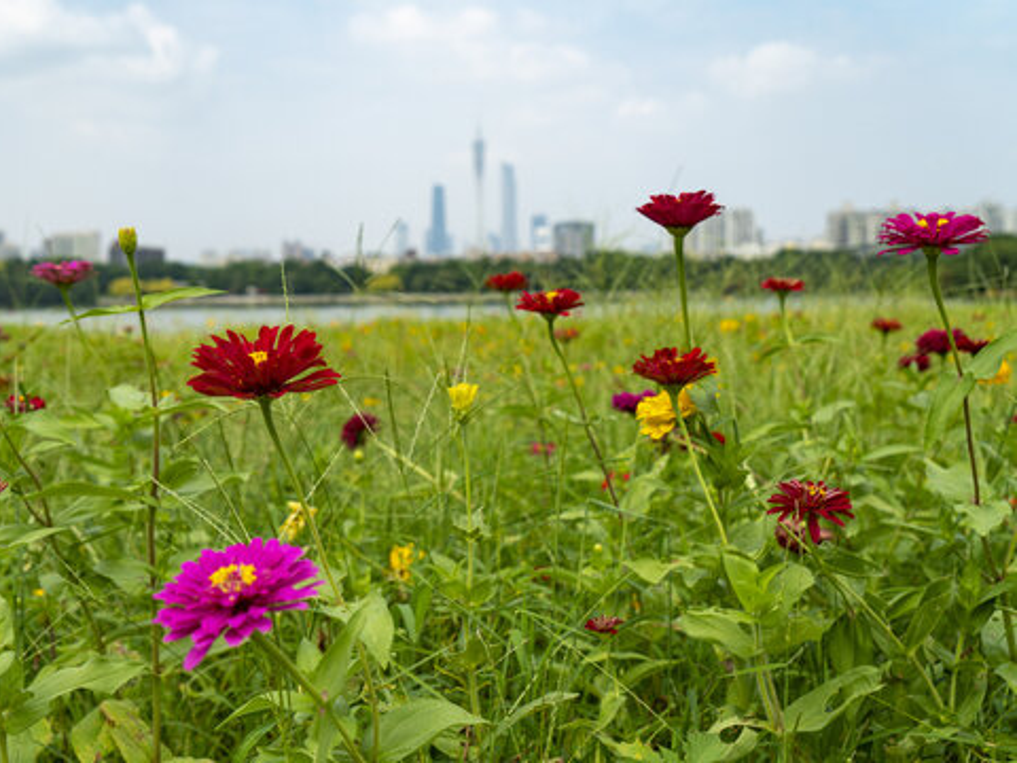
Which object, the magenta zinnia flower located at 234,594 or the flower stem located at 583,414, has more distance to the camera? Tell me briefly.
The farther one is the flower stem.
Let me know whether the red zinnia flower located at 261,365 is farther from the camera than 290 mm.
yes
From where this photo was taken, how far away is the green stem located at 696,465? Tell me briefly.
695 mm, roughly.
